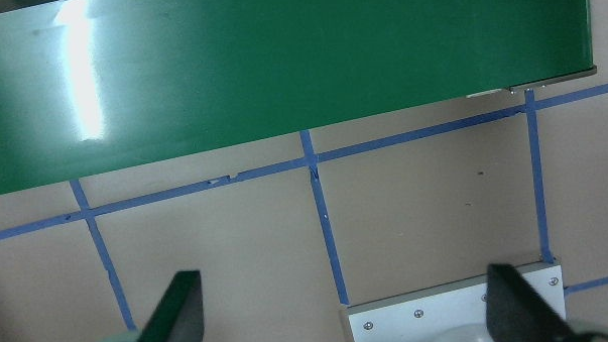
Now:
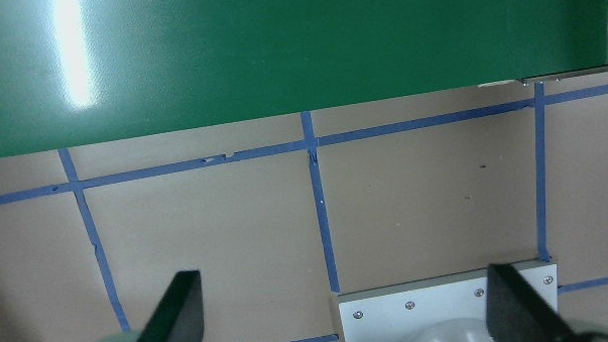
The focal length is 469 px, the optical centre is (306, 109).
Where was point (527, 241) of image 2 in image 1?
[530, 244]
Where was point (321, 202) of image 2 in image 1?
[324, 216]
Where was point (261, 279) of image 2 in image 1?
[271, 296]
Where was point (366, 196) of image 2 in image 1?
[368, 208]
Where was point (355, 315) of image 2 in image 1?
[365, 326]
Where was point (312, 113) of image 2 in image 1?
[310, 131]
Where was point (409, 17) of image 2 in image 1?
[395, 35]
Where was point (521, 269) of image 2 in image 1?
[526, 272]
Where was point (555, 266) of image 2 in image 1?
[559, 267]
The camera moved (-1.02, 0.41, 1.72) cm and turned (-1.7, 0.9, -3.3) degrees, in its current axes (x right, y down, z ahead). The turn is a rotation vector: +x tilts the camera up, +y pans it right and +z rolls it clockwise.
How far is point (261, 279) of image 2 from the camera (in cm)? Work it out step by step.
Same point in image 1: (271, 296)
Lens distortion: small
Without the rotation = (271, 296) rotated by (1.7, -0.9, 3.3) degrees = (254, 278)
Shift in x = 254 - 261 = -7 px, too small to triangulate
Depth: about 52.6 cm
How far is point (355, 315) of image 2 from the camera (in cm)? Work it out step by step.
Same point in image 1: (365, 326)
Lens distortion: small
Without the rotation = (365, 326) rotated by (1.7, -0.9, 3.3) degrees = (345, 312)
Shift in x = 345 - 355 = -10 px
Pixels from centre = 345 - 306 = 39 px
Depth = (focal length * move right - pixels from centre * move ahead) / shift = (469 * (-1.02) - 39 * 1.72) / (-10) = (-478.38 - 67.08) / (-10) = -545.46 / (-10) = 54.5 cm
